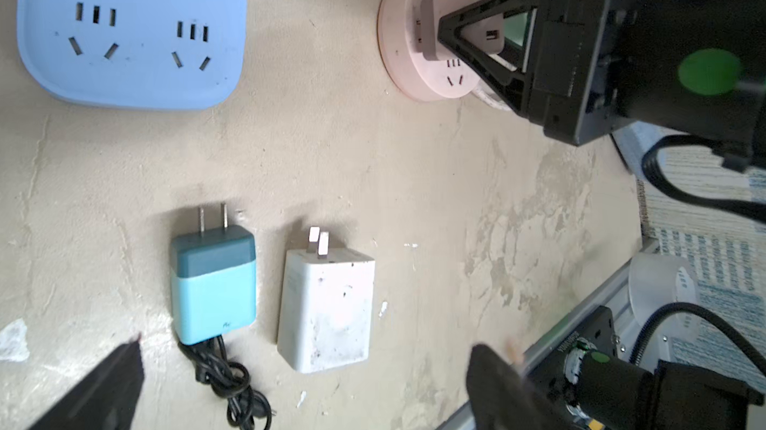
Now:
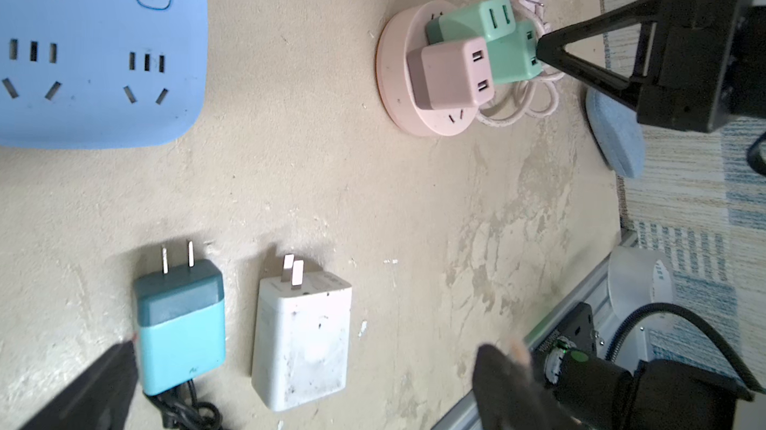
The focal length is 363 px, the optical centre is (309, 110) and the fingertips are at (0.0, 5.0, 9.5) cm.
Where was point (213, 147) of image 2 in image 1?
[245, 120]
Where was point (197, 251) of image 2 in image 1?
[230, 215]
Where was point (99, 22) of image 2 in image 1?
out of view
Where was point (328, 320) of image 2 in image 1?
[353, 290]
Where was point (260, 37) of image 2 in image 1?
[290, 20]
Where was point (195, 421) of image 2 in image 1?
[226, 375]
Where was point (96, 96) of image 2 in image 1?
[148, 58]
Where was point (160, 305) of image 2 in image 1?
[197, 258]
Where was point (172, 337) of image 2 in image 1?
[208, 290]
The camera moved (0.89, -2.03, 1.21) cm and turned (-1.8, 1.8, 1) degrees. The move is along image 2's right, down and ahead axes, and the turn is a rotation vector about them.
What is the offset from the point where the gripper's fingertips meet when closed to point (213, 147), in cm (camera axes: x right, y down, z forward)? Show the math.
Match in image 1: (245, 120)
Lens distortion: small
Without the rotation = (245, 120) rotated by (1.8, -1.8, -1) degrees = (233, 110)
Disparity in y = 110 - 147 = -37 px
Pixels from centre = 110 - 110 = 0 px
Depth = (focal length * move down - pixels from centre * move ahead) / disparity = (363 * (-2.03) - 0 * 1.21) / (-37) = (-736.89 - 0) / (-37) = -736.89 / (-37) = 19.9 cm
Right of the camera = (x - centre x) * depth / focal length = (213 - 309) * 19.9 / 363 = -5.3 cm
Down from the camera = (y - centre y) * depth / focal length = (147 - 110) * 19.9 / 363 = 2.0 cm
From the fingertips = (right, down, depth) - fingertips = (-5.3, 2.0, 19.9) - (0.0, 5.0, 9.5) = (-5.3, -3.0, 10.4) cm
Is that point where the fingertips would close? no
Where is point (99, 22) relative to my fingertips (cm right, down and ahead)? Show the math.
Match in image 1: out of view, so can't triangulate
Depth ~ 14.6 cm
Right of the camera ~ -8.4 cm
Down from the camera ~ -3.3 cm
From the fingertips = (right, down, depth) - fingertips = (-8.4, -3.3, 14.6) - (0.0, 5.0, 9.5) = (-8.4, -8.3, 5.1) cm
Is that point where the fingertips would close? no
